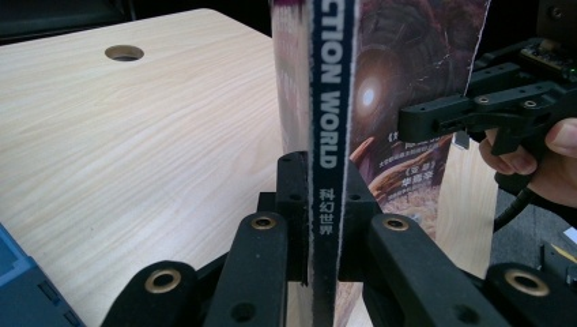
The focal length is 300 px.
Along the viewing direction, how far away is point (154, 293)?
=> About 55 millimeters.
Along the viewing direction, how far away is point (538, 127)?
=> About 174 millimeters.
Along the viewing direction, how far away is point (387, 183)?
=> About 206 millimeters.
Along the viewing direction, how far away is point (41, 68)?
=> About 357 millimeters.
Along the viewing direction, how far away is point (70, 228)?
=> About 227 millimeters.
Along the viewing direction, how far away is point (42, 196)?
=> About 240 millimeters.
